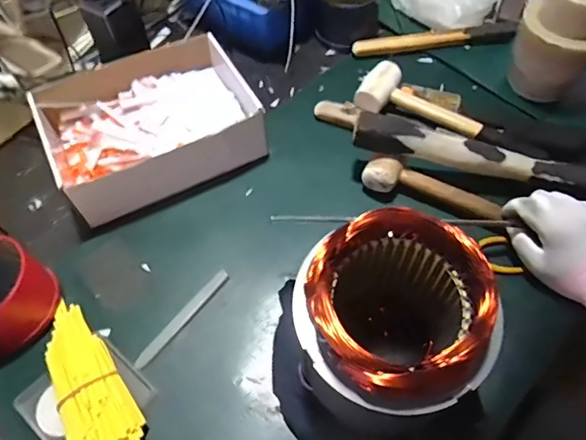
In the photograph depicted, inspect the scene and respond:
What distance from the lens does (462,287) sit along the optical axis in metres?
0.349

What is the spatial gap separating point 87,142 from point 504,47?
61.3 cm

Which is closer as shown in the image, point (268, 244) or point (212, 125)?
point (268, 244)

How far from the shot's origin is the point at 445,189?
55.7 centimetres

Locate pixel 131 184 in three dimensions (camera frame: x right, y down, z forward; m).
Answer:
(-0.189, -0.041, 0.556)

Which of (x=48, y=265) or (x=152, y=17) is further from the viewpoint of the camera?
(x=152, y=17)

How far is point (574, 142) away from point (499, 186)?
131 millimetres

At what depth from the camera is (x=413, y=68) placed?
722mm

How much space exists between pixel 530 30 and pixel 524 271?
12.64 inches

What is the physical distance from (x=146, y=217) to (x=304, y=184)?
0.659ft

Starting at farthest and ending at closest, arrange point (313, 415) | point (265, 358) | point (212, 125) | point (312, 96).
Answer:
point (312, 96)
point (212, 125)
point (265, 358)
point (313, 415)

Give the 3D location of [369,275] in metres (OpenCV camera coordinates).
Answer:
(0.076, 0.055, 0.448)

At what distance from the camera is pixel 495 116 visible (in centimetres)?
67.2

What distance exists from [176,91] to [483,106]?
0.448 meters

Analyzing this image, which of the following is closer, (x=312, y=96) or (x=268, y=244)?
(x=268, y=244)

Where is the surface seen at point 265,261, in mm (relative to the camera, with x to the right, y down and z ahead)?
(-31, 48, 535)

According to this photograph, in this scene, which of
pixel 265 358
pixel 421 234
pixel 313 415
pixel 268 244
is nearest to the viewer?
pixel 421 234

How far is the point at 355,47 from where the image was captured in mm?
719

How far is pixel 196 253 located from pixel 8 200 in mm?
260

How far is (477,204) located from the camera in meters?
0.548

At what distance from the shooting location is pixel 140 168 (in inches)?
21.81

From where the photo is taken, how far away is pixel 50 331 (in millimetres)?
493

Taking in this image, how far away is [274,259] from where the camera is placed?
0.534m
